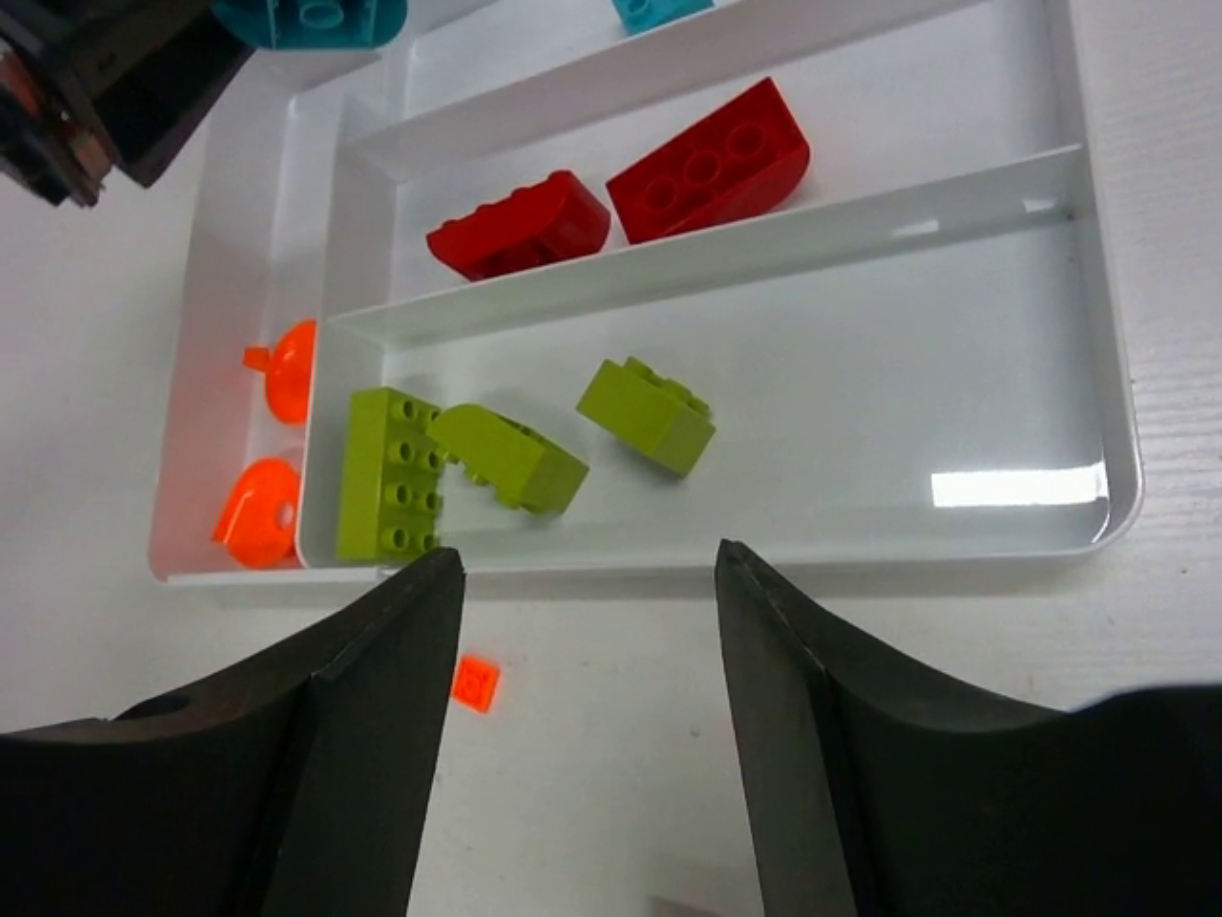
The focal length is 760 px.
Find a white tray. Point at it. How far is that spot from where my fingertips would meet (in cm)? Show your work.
Where the fingertips would meet: at (588, 561), depth ≈ 14.9 cm
White tray: at (902, 348), depth ≈ 22.7 cm
Forward = object depth - fingertip depth = 22.7 - 14.9 = 7.8 cm
Right of the fingertips ≈ 9.2 cm
Down from the fingertips ≈ -5.4 cm
Straight-line distance = √(forward² + right² + down²) = √(7.8² + 9.2² + (-5.4)²) = 13.2 cm
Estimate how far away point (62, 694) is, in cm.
39.4
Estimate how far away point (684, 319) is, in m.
0.26
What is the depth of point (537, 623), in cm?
26.9
